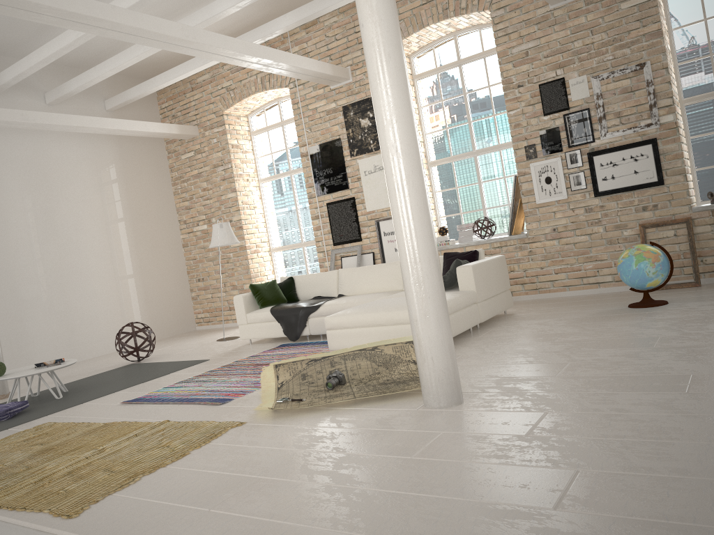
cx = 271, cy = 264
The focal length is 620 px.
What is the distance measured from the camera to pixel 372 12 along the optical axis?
3721mm

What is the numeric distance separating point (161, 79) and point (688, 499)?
29.9 feet

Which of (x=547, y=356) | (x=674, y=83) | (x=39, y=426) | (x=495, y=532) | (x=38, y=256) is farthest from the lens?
(x=38, y=256)

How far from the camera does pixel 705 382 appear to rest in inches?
133

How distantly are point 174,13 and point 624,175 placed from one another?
628 centimetres

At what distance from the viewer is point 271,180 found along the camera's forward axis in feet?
36.5

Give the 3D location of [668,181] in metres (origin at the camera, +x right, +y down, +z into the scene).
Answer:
(4.42, -0.92, 6.92)

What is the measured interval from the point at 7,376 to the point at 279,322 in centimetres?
318

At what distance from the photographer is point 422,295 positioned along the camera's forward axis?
3728 mm

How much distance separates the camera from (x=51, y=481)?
3604 millimetres

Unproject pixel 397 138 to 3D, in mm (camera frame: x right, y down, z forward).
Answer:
(757, -755, 3719)

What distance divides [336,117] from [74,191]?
4.34 m

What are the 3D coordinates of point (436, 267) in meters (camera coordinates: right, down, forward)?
(1.00, 0.02, 3.75)

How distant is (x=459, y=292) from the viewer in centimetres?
610

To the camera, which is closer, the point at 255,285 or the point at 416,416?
the point at 416,416

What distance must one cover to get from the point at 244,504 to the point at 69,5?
4.56 meters

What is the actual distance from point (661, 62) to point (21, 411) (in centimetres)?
764

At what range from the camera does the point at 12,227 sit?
9.14 metres

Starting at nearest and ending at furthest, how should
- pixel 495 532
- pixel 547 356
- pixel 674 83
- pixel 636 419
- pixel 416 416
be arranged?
pixel 495 532, pixel 636 419, pixel 416 416, pixel 547 356, pixel 674 83

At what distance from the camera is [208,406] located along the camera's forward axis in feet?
16.1

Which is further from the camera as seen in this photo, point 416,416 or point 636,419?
point 416,416

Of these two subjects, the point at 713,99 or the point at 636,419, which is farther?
the point at 713,99

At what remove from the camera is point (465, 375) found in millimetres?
4465
